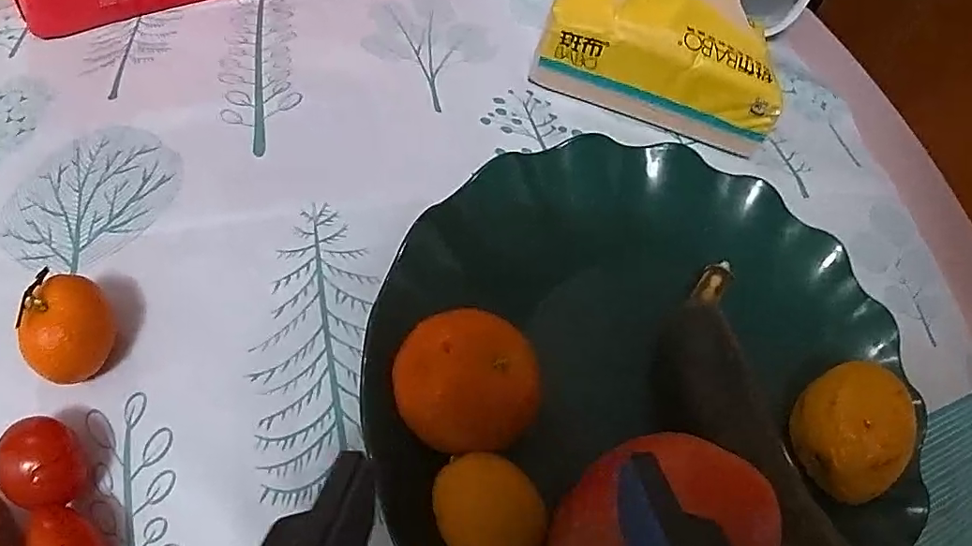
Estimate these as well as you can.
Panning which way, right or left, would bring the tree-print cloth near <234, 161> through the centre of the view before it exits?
left

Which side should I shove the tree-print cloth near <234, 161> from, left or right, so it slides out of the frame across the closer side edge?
right

